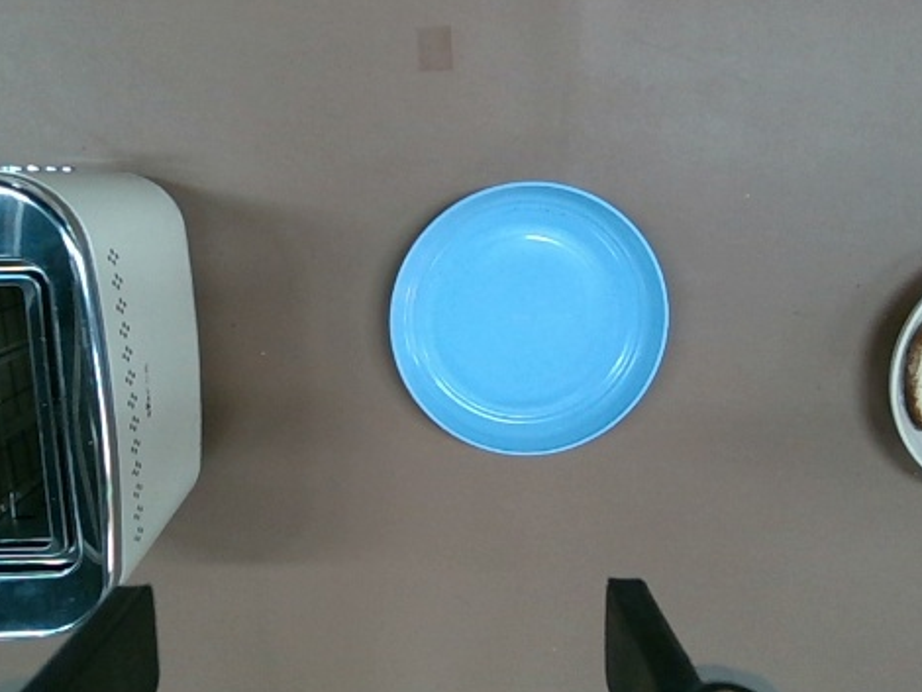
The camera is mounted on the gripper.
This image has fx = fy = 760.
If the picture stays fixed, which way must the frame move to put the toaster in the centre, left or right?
left

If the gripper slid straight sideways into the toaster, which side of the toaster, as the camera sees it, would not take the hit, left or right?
left

